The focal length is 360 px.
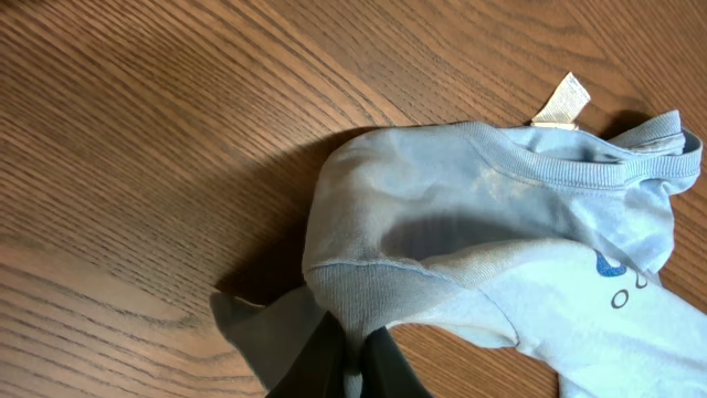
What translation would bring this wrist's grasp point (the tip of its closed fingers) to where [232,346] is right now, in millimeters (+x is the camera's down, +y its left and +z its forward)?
(51, 69, 111)

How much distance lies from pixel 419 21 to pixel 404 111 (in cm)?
5.1

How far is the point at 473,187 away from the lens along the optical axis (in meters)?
0.23

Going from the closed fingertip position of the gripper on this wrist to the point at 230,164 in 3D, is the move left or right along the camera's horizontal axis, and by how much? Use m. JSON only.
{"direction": "left", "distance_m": 0.065}

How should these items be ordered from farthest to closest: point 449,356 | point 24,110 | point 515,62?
point 449,356 > point 515,62 > point 24,110

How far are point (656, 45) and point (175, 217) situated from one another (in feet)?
1.13

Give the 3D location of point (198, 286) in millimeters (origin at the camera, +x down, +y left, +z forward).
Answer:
(48, 86, 196)

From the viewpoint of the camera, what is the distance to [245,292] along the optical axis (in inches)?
7.99

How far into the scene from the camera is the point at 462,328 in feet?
0.79

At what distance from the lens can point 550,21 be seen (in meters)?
0.23

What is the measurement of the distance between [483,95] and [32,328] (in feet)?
0.91

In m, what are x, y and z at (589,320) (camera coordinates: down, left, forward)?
(0.086, -0.168, 0.255)

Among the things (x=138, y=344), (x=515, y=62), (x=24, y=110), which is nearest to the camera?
(x=24, y=110)

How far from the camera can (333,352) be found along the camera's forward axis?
0.226 ft

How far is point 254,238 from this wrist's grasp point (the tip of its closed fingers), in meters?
0.12

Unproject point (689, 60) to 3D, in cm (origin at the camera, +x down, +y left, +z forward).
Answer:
(-10.6, -25.4, 26.9)

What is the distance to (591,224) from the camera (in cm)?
25.2

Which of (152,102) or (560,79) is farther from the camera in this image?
(560,79)

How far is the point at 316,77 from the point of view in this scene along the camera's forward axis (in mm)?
196

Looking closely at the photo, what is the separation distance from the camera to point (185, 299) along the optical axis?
19.5cm

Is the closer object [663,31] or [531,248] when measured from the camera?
[531,248]

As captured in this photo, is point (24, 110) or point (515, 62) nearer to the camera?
point (24, 110)

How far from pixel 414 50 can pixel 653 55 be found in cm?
19.1

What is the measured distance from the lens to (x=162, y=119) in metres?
0.18

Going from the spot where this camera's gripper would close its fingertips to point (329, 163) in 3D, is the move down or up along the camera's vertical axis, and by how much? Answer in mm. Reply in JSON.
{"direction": "up", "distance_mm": 54}

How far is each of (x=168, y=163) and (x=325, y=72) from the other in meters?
0.10

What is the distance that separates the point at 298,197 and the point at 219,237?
48 millimetres
